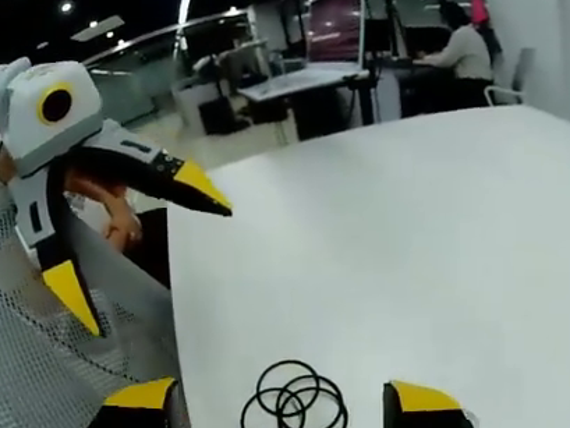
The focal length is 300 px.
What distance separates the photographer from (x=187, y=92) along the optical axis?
348.2 centimetres

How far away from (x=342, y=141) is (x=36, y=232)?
513 mm

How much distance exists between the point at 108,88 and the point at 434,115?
5308 millimetres

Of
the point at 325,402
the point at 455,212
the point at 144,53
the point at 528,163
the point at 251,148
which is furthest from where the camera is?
the point at 144,53

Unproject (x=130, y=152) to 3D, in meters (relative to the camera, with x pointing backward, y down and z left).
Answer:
(-0.191, -0.046, 0.112)

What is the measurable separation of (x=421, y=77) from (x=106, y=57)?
4.962 m

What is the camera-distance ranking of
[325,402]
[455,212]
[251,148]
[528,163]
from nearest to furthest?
[325,402] → [455,212] → [528,163] → [251,148]

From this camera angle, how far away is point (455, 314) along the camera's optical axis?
19.8 cm

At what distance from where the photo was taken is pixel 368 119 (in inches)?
30.83

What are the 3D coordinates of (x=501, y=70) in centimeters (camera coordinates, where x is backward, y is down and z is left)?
(-165.7, -117.7, -168.5)

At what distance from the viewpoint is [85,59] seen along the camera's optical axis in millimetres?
3786

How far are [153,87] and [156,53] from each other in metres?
0.615

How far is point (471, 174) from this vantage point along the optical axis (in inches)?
14.83

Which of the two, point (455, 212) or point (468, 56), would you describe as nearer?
point (455, 212)

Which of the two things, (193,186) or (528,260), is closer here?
(193,186)

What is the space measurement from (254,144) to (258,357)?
3.000 m

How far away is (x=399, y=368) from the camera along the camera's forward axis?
172 mm

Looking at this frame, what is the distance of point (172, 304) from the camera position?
285 millimetres

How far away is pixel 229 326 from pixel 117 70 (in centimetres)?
553.9

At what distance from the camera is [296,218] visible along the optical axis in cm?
35.1

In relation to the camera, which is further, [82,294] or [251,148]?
[251,148]

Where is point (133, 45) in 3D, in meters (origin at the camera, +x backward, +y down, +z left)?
(-4.018, -2.989, 2.591)

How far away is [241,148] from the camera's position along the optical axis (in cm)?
302.7
